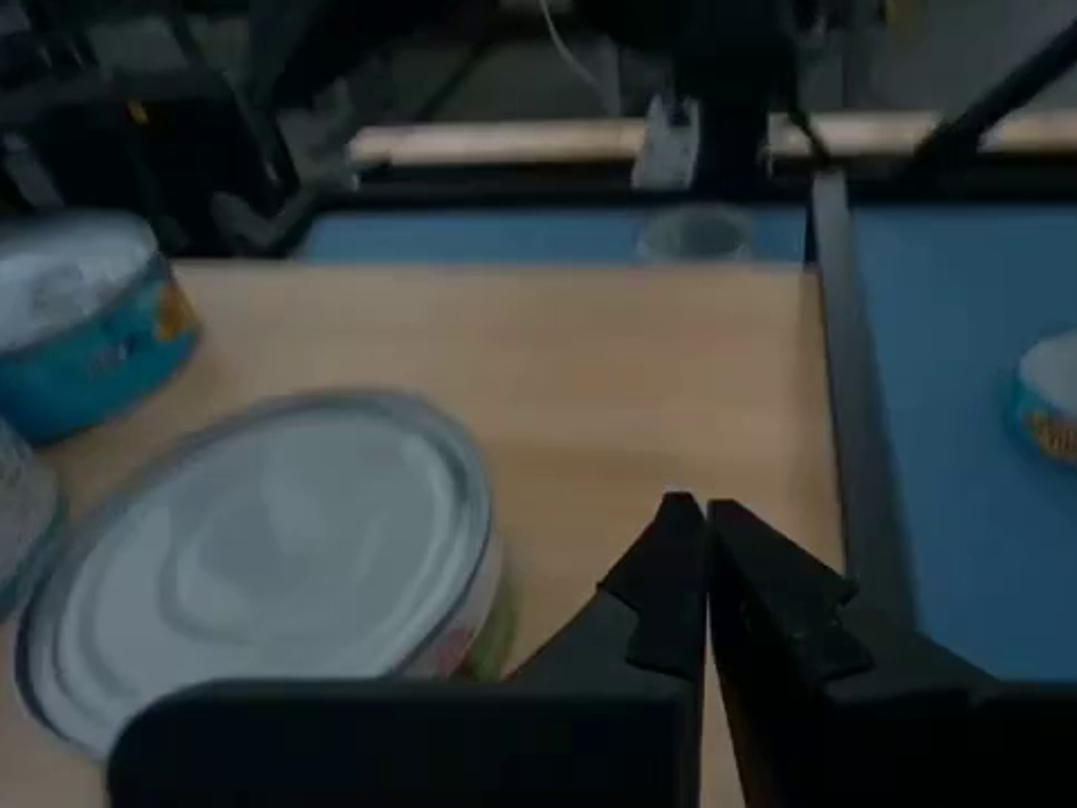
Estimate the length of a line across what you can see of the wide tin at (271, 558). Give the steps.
Real size ≈ 8.8 cm
Edges: (22, 620), (491, 504)
Size in pixels = √((491 - 22)² + (620 - 504)²) = 483 px
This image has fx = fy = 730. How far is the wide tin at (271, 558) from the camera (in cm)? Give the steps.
Depth = focal length × real size / size in pixels = 730 × 8.8 / 483 = 13.3 cm
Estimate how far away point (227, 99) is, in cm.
201.0
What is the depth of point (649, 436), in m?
0.197
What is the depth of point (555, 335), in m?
0.235
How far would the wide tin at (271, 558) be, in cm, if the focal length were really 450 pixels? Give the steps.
Depth = focal length × real size / size in pixels = 450 × 8.8 / 483 = 8.2 cm
